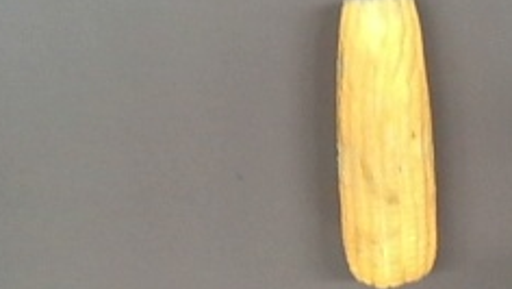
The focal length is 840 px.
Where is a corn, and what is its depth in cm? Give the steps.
Location: (380, 70)
Endpoints: (338, 142), (429, 136)
Size in the image = sqrt((429 - 338)^2 + (142 - 136)^2) = 91 px
Real size ≈ 4.7 cm
Depth = focal length * real size / size in the image = 840 * 4.7 / 91 = 43.4 cm
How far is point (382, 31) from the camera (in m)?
0.41
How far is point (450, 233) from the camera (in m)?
0.49
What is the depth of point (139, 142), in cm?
47.4
